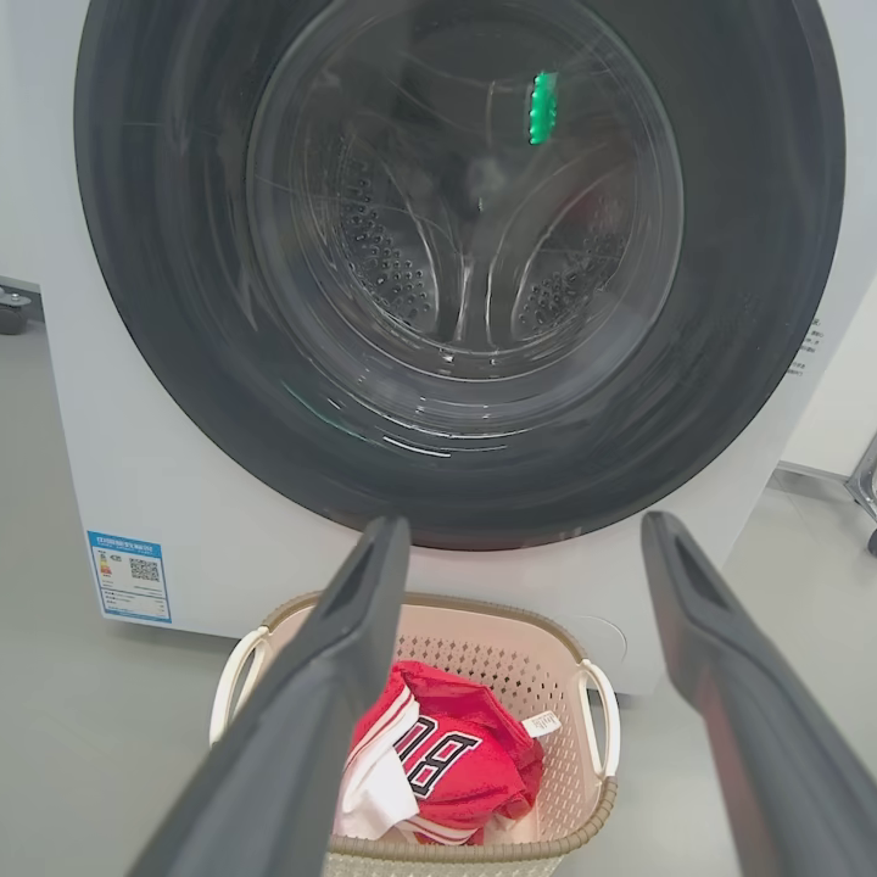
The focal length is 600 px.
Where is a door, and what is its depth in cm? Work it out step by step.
Pixel: (746, 306)
Opposite edges: (102, 275), (827, 275)
Size in the image = 827 − 102 = 725 px
Real size ≈ 44.0 cm
Depth = focal length × real size / size in the image = 600 × 44.0 / 725 = 36.4 cm
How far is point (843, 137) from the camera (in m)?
0.324
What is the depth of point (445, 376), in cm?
46.2
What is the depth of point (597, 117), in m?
0.367
